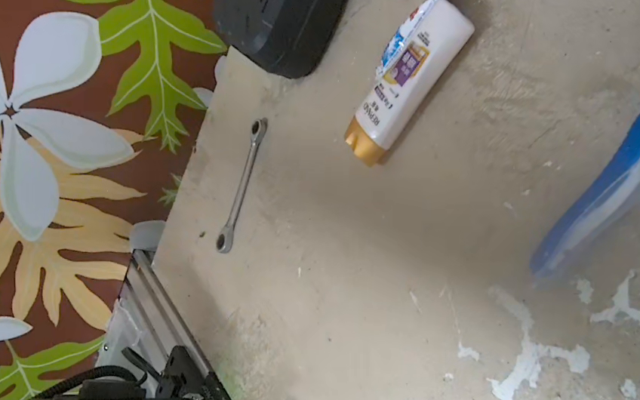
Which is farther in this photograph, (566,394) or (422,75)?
(422,75)

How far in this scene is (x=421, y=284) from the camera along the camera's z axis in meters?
0.348

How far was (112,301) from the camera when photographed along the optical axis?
74.3 centimetres

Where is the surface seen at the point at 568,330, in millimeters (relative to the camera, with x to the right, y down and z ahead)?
(137, 67, 267)

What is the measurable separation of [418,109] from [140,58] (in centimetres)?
41.3

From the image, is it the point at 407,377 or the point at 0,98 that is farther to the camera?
the point at 0,98

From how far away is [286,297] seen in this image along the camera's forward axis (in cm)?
45.9

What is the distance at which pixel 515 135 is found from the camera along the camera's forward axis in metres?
0.320

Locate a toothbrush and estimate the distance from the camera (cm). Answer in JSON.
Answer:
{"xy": [613, 180], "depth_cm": 25.4}

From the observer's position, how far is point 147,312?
26.18 inches

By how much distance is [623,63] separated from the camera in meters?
0.280

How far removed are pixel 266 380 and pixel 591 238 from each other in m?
0.303

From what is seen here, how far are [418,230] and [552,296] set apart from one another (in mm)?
107

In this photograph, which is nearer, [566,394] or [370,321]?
[566,394]

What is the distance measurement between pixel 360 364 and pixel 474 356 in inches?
3.89

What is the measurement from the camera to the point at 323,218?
0.445 metres

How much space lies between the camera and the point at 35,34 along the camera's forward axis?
1.944 ft

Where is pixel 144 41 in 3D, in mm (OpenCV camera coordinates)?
(-213, -178, 657)
